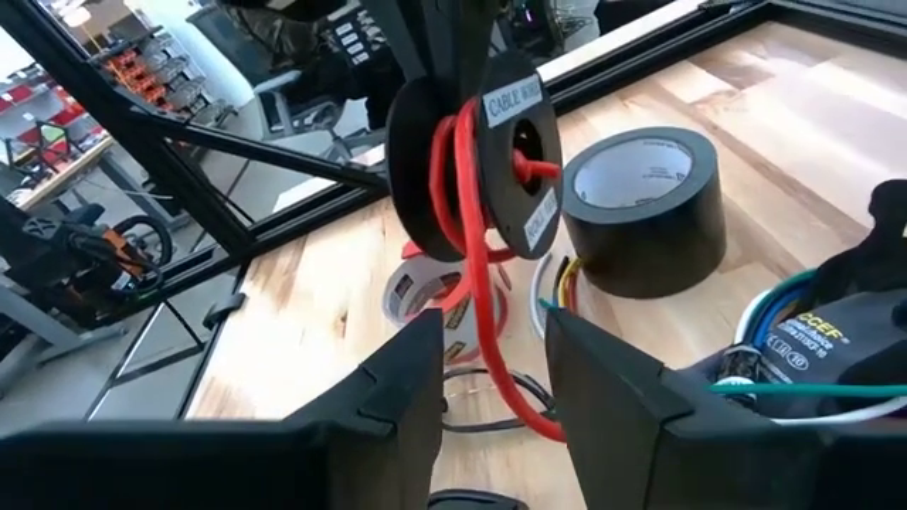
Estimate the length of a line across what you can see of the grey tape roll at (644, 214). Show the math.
True size ≈ 12.3 cm
Opposite edges: (633, 131), (652, 297)
Apparent size = √((652 - 633)² + (297 - 131)²) = 167 px
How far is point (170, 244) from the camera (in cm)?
292.2
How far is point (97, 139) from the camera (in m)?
2.929
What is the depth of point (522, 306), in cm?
36.5
